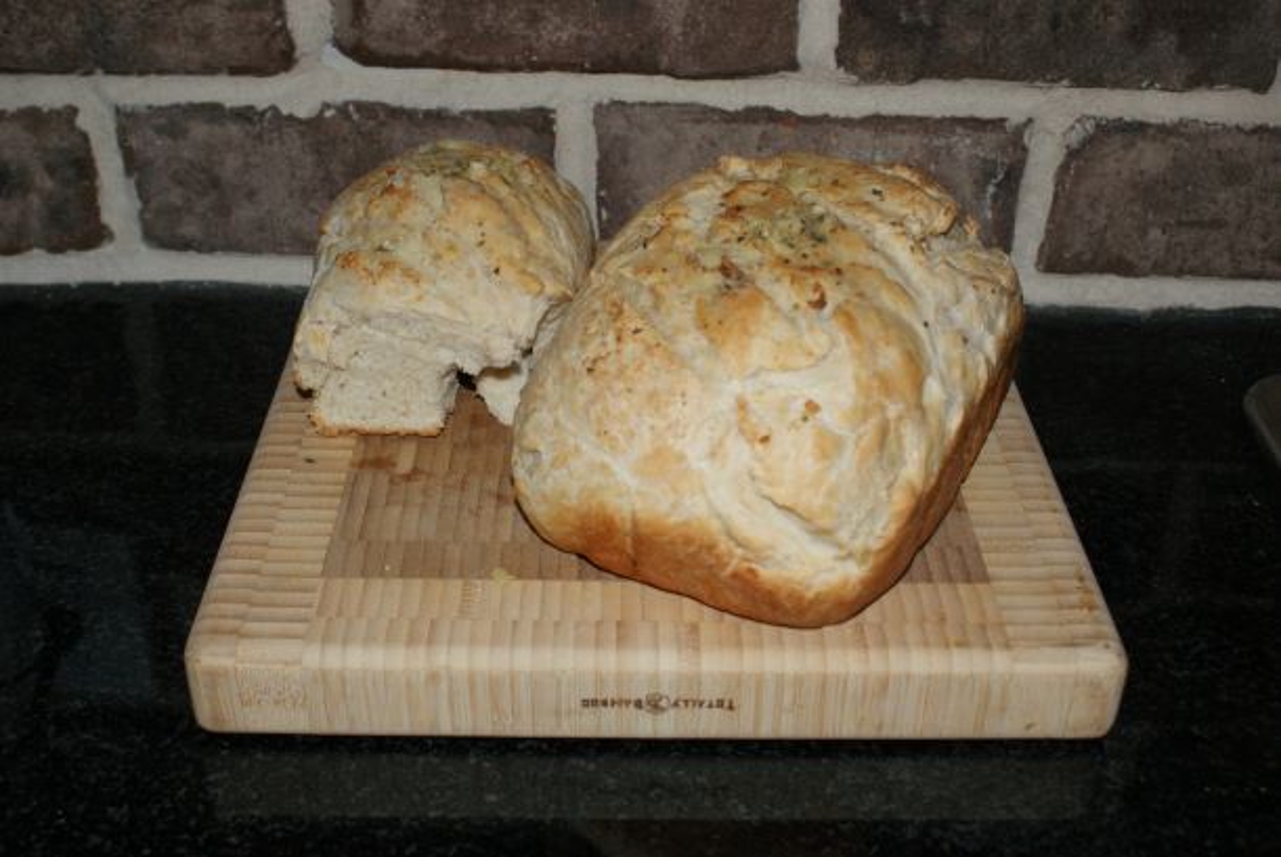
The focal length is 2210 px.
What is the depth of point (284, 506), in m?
0.853
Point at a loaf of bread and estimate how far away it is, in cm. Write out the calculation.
Location: (772, 386)
Edge pixels: (550, 541), (973, 235)
Apparent size = sqrt((973 - 550)^2 + (541 - 235)^2) = 522 px
Physical size ≈ 18.6 cm
Depth = focal length * physical size / apparent size = 2210 * 18.6 / 522 = 78.7 cm
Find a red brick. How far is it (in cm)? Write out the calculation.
Location: (279, 166)
Edge pixels: (141, 187), (552, 124)
Apparent size = sqrt((552 - 141)^2 + (187 - 124)^2) = 416 px
Physical size ≈ 20.0 cm
Depth = focal length * physical size / apparent size = 2210 * 20.0 / 416 = 106.2 cm
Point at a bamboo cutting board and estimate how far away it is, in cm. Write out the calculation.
Location: (615, 650)
Edge pixels: (206, 594), (1118, 644)
Apparent size = sqrt((1118 - 206)^2 + (644 - 594)^2) = 913 px
Physical size ≈ 32.7 cm
Depth = focal length * physical size / apparent size = 2210 * 32.7 / 913 = 79.2 cm
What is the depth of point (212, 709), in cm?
78.0
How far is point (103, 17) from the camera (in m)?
1.017
